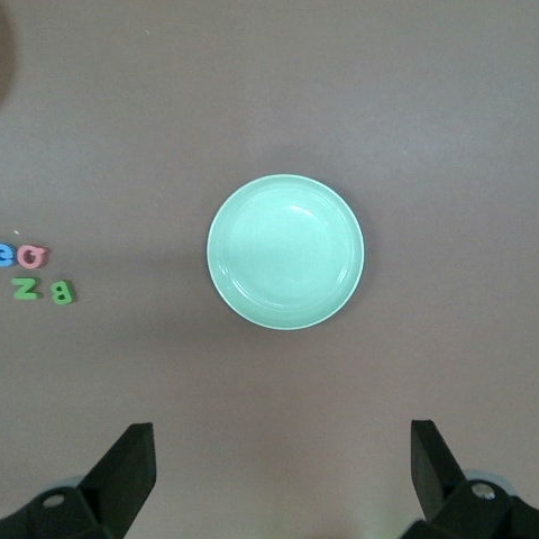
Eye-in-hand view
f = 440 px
Measured along the approach axis, the fingertips are short of the green plate at (284, 246) by four hundred ten millimetres.
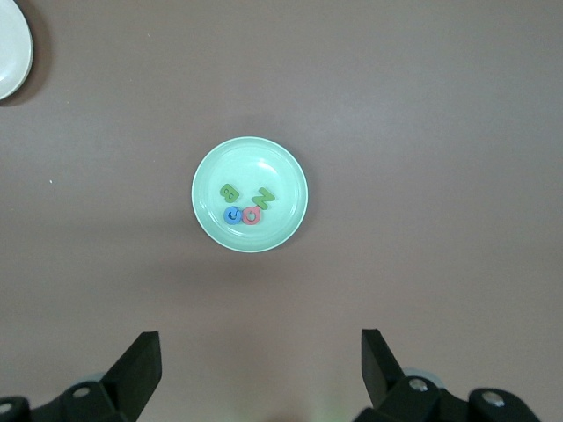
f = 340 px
Measured along the approach axis, the fingertips are short of the green plate at (249, 188) by four hundred forty-one millimetres.
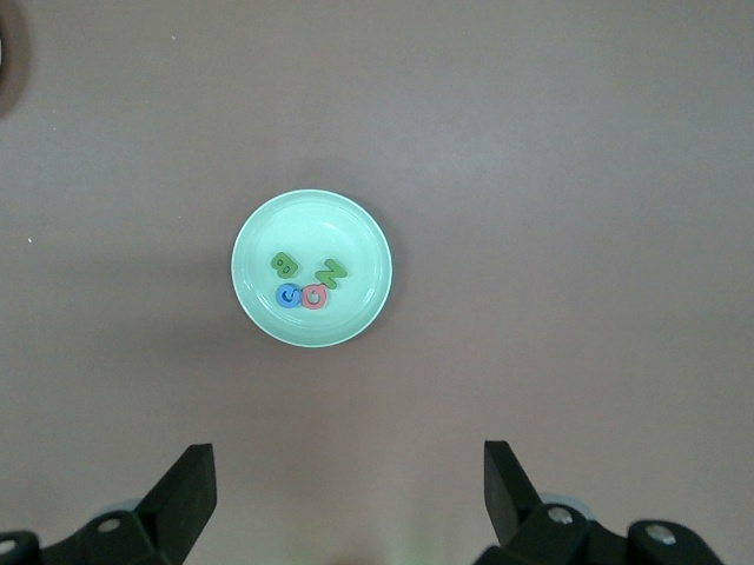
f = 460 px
Measured along the approach axis, the fingertips are short of the green plate at (310, 264) by four hundred twenty-six millimetres.
